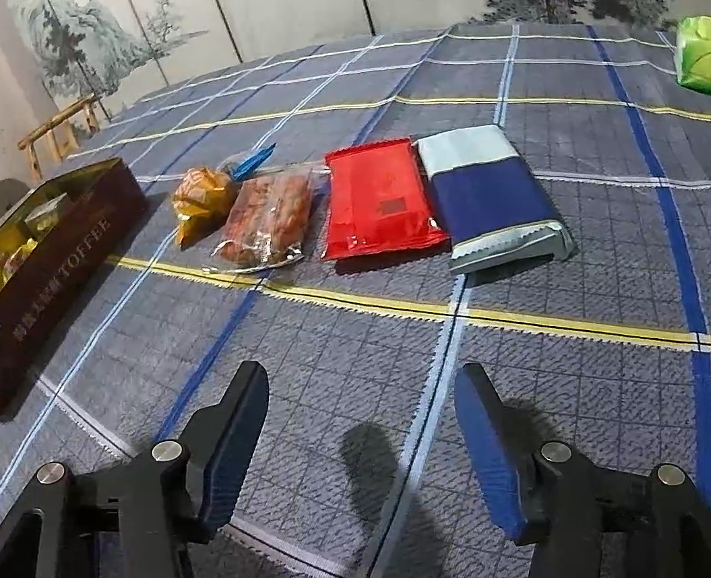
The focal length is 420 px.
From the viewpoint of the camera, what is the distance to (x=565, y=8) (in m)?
0.74

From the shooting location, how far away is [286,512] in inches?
5.07

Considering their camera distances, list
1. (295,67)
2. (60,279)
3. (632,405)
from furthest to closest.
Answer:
(295,67) > (60,279) > (632,405)

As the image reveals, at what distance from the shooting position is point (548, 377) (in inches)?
5.39

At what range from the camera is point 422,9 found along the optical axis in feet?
2.98

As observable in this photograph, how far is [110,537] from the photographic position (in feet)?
0.43

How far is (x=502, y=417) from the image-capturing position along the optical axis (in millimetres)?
89

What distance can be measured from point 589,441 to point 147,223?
0.33 m

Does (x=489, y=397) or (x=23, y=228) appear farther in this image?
(x=23, y=228)

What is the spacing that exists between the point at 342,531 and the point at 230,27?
1460 millimetres

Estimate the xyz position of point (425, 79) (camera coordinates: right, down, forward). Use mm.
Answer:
(68, -202, 361)

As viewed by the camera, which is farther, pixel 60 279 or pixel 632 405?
pixel 60 279

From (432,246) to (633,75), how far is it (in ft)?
0.96

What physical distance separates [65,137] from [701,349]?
1.80 meters

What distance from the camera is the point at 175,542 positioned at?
0.174 ft

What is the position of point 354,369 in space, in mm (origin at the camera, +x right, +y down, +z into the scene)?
(-1, 32, 164)

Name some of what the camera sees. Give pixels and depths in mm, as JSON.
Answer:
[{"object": "tin", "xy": [68, 244], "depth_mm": 256}, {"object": "grey checked cloth", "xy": [627, 379], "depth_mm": 125}]

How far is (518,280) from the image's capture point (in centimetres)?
17.1
